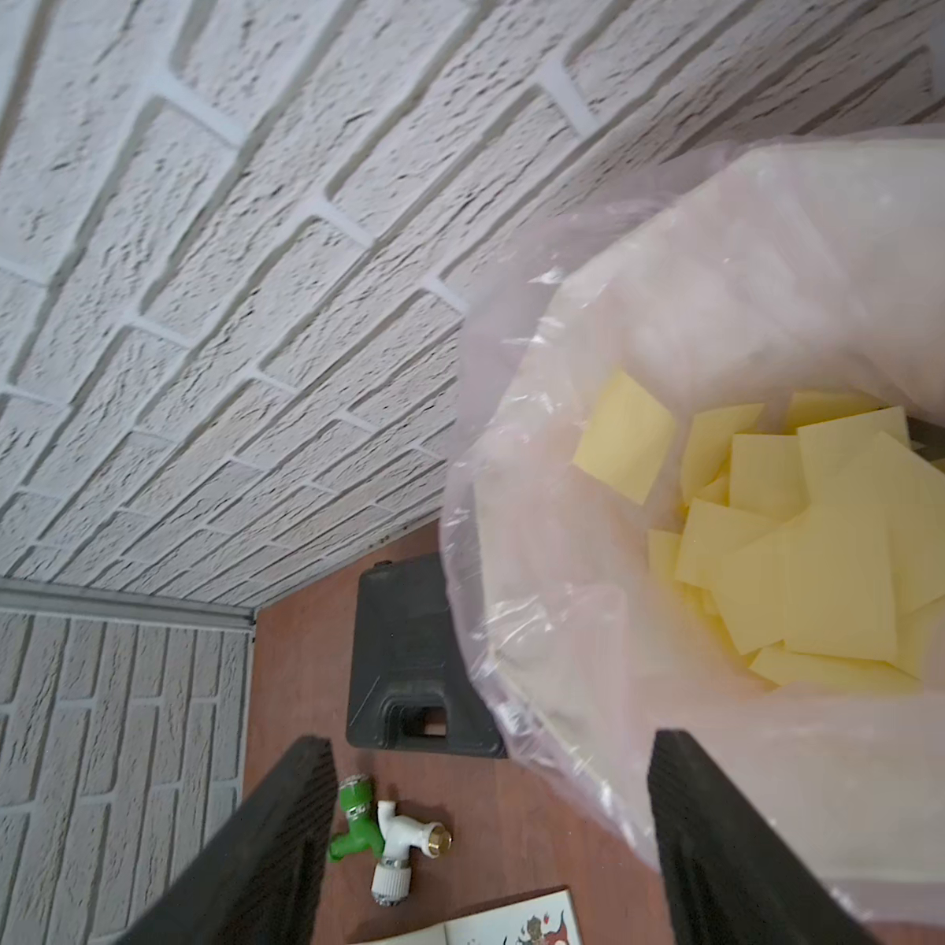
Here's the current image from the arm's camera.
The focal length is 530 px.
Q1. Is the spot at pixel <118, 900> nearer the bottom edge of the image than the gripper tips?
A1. Yes.

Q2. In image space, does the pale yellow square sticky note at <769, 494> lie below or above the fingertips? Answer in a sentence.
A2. In the photo, the pale yellow square sticky note at <769, 494> is above the fingertips.

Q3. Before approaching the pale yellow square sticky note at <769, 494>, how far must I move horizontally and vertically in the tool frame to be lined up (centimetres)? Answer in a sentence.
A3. It's 15.9 cm to the right and 6.7 cm down in the gripper's frame.

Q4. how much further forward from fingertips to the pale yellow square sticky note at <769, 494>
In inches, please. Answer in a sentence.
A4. To be level with the pale yellow square sticky note at <769, 494>, the gripper must still advance 8.4 in.

